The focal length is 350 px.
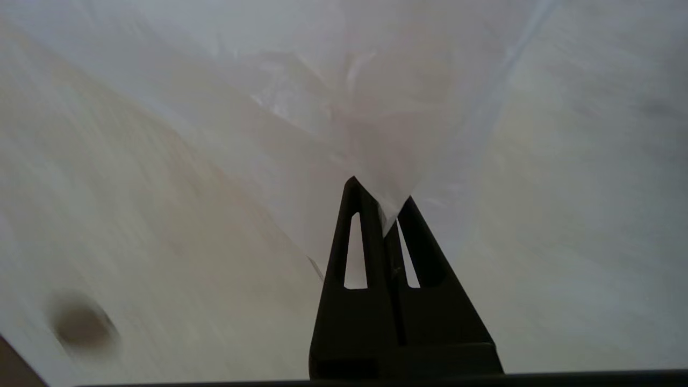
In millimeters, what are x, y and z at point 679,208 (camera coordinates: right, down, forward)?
(254, 8, 262)

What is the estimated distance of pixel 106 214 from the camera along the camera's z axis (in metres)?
0.288

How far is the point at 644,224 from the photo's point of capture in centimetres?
26.6

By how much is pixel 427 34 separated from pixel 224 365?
32.6cm

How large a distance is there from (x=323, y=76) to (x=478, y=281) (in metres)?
0.203

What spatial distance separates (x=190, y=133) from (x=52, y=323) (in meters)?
0.234

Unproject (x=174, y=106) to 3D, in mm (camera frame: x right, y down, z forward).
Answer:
(-121, -66, 249)

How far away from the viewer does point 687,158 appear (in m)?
0.251

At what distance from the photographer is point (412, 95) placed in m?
0.231

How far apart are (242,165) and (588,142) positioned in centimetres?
25.6

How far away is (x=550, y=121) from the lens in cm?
25.3

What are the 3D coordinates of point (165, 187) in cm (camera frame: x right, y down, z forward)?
(-14.3, -0.8, 27.9)

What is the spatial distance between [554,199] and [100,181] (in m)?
0.360

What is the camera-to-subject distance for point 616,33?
0.237 metres

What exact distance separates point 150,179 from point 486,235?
0.892ft

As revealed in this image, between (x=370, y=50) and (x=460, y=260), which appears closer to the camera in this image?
(x=370, y=50)

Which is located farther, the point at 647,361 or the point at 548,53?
the point at 647,361

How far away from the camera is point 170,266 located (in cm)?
29.7

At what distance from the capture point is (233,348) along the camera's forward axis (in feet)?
1.042

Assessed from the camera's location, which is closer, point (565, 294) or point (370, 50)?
point (370, 50)

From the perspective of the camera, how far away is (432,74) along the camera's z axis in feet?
0.756
